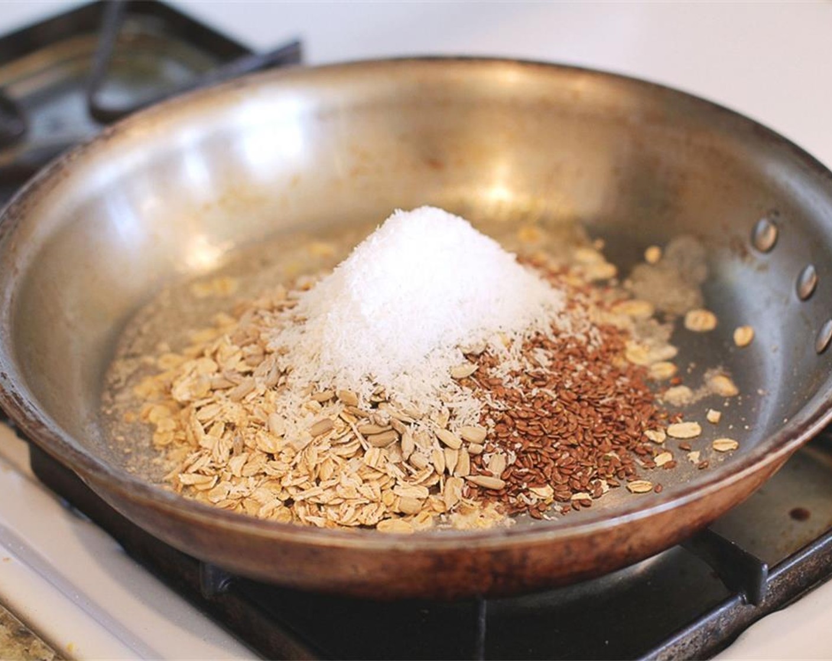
Determine the distance from the shredded coconut at (x=413, y=311) to the seed mixture at (x=424, y=388). [metres] Digits only.
=> 0.027
Determine the distance from the pile of brown seed at (x=566, y=425) to the spot at (x=601, y=434). [metres] Digits only.
=> 0.011
Determine the distance from the spot at (x=82, y=172) to the spot at (x=527, y=105). [metres] Digits only.
=> 0.161
What is the depth value of the seed mixture in metres? Digits only.
=> 0.466
